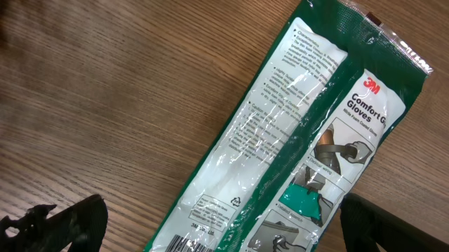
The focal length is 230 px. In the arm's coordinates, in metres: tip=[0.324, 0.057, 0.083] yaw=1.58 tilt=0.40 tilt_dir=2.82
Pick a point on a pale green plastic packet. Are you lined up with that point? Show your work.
Pale green plastic packet: at (334, 89)
Going straight down, the gripper lands at: (209, 160)
Error right in the image: about 0.103 m
Error up in the image: about 0.057 m
Image right, in the arm's axes = (cos(yaw), sin(yaw)) = (cos(1.58), sin(1.58)) = (-0.009, 1.000)
Image up, in the arm's axes = (-sin(yaw), cos(yaw)) = (-1.000, -0.009)
Move = error right * image right + error up * image up = 0.103 * (-0.009, 1.000) + 0.057 * (-1.000, -0.009) = (-0.058, 0.102) m
New position = tip + move = (0.324, 0.057) + (-0.058, 0.102) = (0.266, 0.159) m
Length of the move = sqrt((-0.058)^2 + 0.102^2) = 0.117 m
Lined up (within 0.02 m)? 0.117 >= 0.02, so no
